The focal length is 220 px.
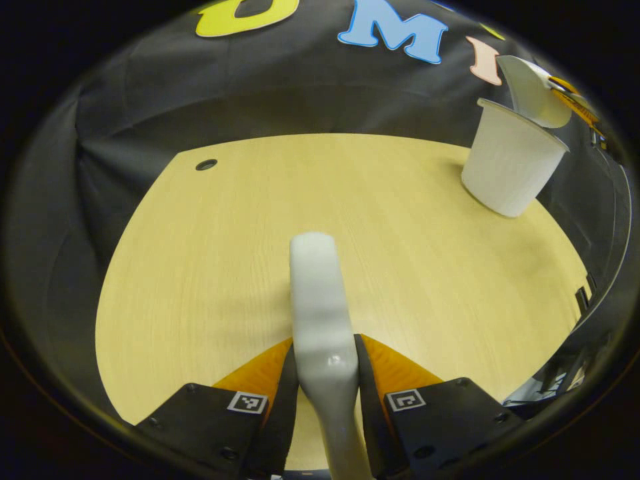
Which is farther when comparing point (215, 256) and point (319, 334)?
point (215, 256)

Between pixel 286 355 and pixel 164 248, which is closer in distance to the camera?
pixel 286 355

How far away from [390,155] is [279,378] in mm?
562

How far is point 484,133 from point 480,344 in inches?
17.80

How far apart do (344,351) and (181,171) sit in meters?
0.57

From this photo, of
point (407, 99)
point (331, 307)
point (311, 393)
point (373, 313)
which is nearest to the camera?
point (311, 393)

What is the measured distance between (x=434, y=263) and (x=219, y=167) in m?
0.49

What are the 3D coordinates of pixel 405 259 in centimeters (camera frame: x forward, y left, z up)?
(27.4, -11.6, -3.0)

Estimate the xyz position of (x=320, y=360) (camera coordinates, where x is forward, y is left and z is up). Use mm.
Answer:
(102, 0, -76)

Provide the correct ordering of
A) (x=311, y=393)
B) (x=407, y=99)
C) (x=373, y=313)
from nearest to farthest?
1. (x=311, y=393)
2. (x=373, y=313)
3. (x=407, y=99)

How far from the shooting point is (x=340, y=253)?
0.28 meters

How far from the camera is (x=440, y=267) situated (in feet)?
0.87

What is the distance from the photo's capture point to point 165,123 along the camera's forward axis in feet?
1.44

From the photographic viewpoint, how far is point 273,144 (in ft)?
1.70

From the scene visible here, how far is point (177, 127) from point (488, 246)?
2.881 feet

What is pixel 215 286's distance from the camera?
239 mm

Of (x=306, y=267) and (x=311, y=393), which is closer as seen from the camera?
(x=311, y=393)

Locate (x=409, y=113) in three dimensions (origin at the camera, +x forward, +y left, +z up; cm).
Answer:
(52.0, -28.0, 45.5)

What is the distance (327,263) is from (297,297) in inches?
1.36

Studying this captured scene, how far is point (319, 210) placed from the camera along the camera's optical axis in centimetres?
33.4

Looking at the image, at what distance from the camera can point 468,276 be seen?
0.25 meters

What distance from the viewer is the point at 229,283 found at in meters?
0.24

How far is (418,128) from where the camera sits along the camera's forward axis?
22.21 inches
